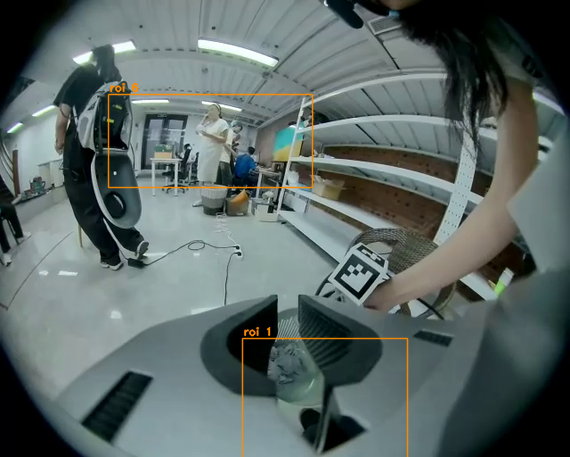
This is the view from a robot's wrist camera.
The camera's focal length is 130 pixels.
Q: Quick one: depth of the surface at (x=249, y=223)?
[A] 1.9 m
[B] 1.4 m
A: [A] 1.9 m
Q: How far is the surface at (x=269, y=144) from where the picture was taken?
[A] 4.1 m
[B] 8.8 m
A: [A] 4.1 m
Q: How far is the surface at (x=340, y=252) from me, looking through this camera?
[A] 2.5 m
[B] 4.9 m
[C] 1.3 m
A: [C] 1.3 m
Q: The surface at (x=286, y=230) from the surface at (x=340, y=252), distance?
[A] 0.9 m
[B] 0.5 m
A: [A] 0.9 m
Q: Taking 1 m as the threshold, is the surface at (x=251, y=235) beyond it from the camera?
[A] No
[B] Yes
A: [B] Yes
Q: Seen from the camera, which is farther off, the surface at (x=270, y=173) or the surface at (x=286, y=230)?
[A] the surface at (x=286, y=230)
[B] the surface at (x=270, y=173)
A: [B] the surface at (x=270, y=173)
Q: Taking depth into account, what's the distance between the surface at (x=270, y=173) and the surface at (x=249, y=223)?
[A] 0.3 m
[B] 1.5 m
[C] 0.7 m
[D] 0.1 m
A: [B] 1.5 m
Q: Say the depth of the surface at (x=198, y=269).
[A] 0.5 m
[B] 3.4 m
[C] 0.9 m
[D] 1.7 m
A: [C] 0.9 m
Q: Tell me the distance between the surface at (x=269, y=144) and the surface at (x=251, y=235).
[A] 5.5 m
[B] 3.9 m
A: [B] 3.9 m
